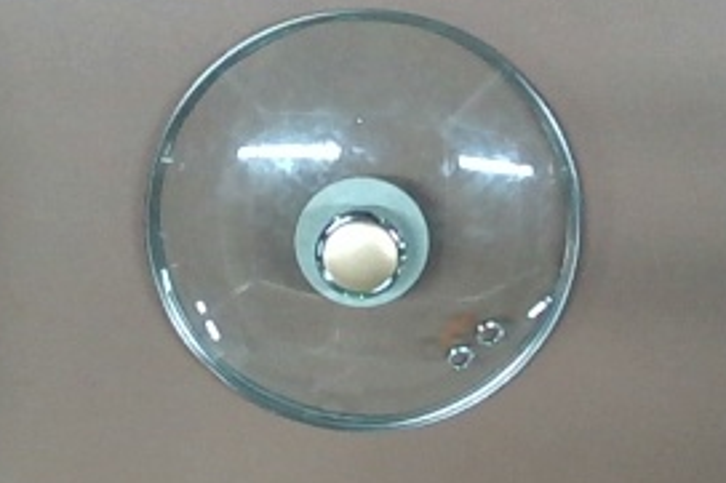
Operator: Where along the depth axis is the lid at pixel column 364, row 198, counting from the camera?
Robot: 53.4 cm.
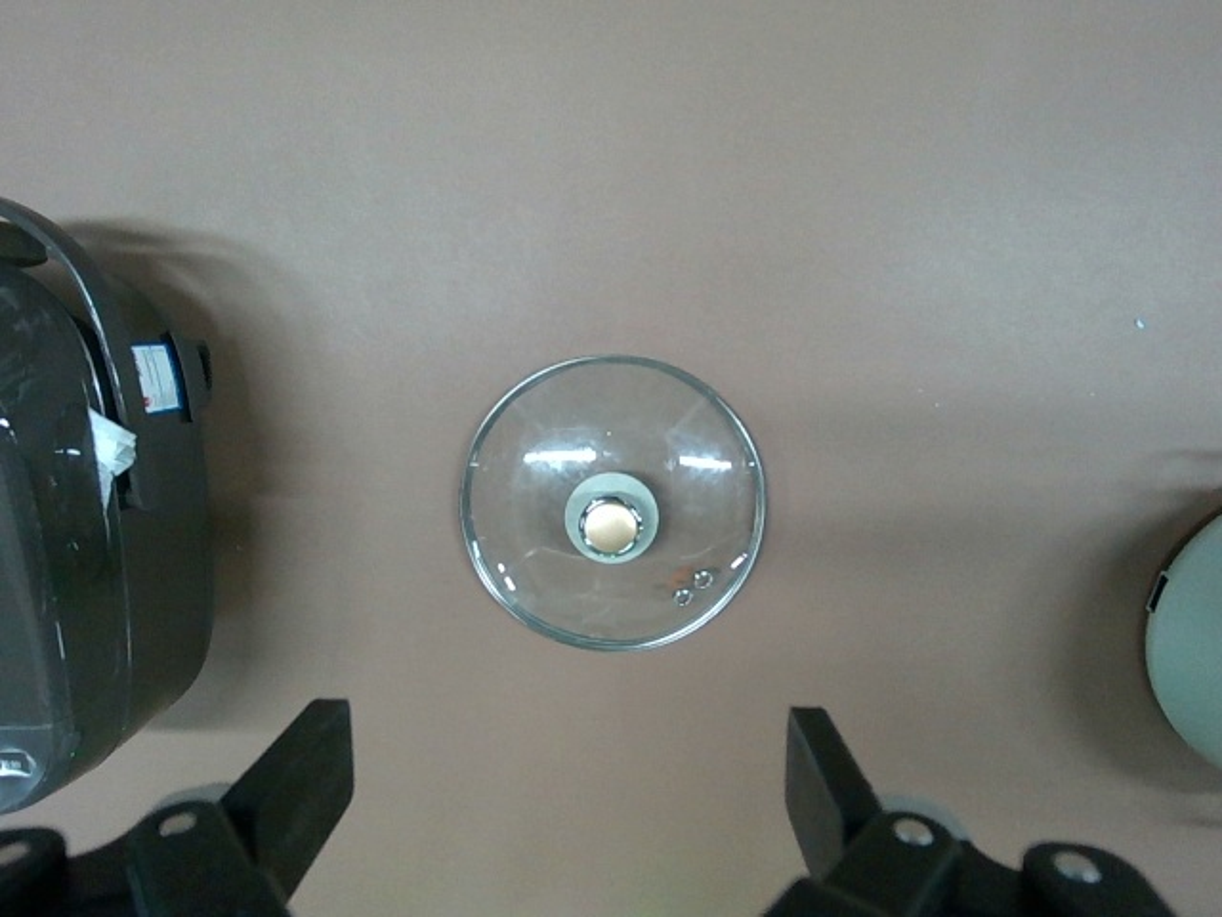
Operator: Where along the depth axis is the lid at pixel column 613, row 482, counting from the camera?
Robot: 55.1 cm.
